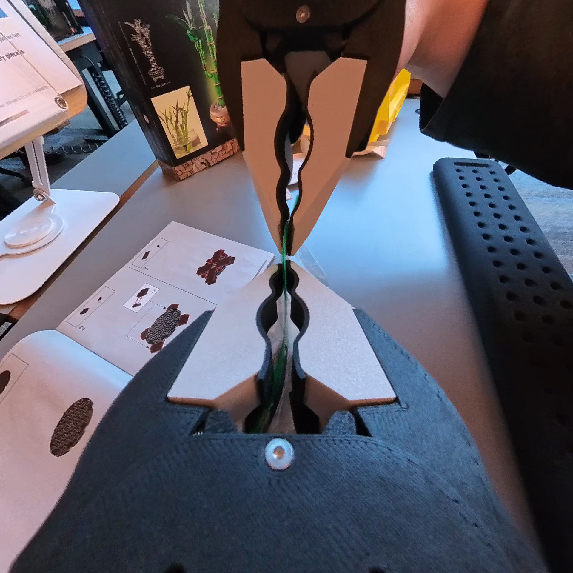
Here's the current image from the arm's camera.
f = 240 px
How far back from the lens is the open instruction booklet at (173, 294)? 28.8 centimeters
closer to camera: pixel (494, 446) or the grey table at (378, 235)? pixel (494, 446)
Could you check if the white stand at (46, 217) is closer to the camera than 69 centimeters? yes
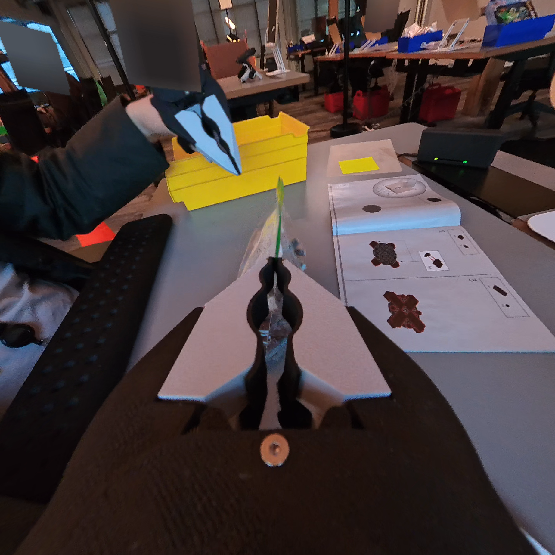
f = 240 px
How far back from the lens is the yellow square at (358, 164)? 55.7 centimeters
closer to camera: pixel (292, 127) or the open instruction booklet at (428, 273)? the open instruction booklet at (428, 273)
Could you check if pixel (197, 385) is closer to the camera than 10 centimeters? yes
